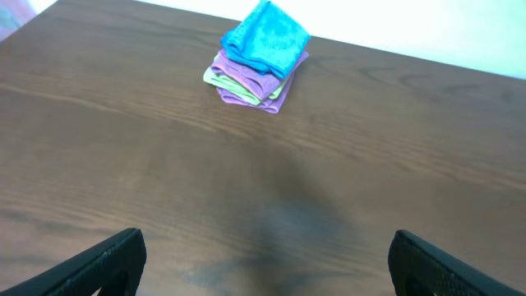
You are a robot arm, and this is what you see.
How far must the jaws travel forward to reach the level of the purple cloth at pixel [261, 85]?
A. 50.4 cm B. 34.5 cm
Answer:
B.
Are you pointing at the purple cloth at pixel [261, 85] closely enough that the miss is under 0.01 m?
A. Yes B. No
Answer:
B.
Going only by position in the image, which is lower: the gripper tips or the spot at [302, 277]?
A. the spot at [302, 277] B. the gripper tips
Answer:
A.
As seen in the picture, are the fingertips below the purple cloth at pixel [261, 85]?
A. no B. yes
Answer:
B.
